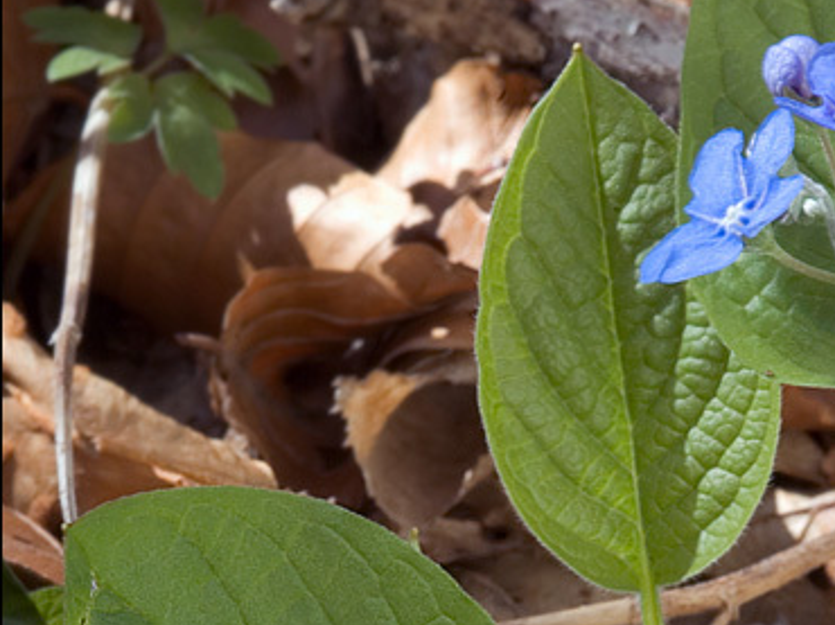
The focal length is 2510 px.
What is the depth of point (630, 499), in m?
0.190
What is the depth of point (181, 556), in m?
0.170
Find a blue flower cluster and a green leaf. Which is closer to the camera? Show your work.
Blue flower cluster: pixel (759, 165), depth: about 16.3 cm
Green leaf: pixel (610, 353), depth: about 18.6 cm
Compare the depths: 16.3 < 18.6
Answer: blue flower cluster
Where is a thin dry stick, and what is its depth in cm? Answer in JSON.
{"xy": [813, 547], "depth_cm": 24.1}
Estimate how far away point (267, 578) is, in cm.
17.1
